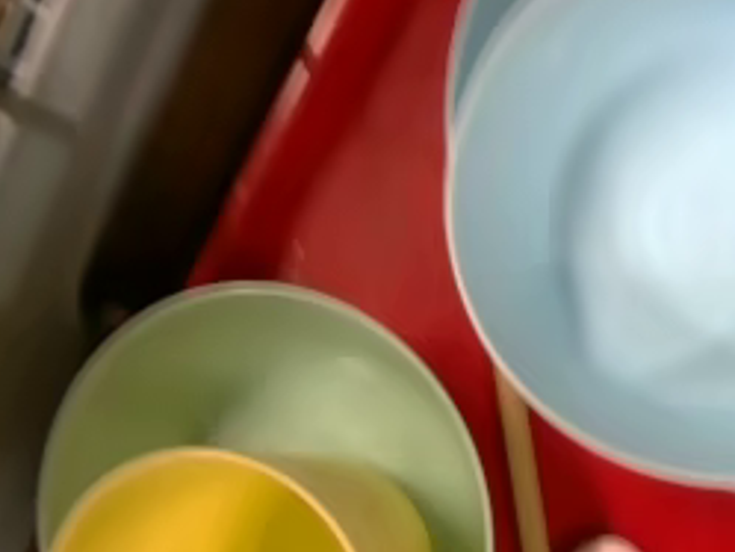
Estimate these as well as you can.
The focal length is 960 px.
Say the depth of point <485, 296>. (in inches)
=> Approximately 8.6in.
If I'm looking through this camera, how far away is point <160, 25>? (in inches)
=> Approximately 9.9in.
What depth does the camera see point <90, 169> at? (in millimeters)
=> Approximately 253mm.
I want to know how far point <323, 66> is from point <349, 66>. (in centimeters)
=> Approximately 0.8cm.
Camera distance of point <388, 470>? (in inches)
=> Approximately 9.9in.
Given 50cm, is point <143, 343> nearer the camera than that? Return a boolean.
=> True
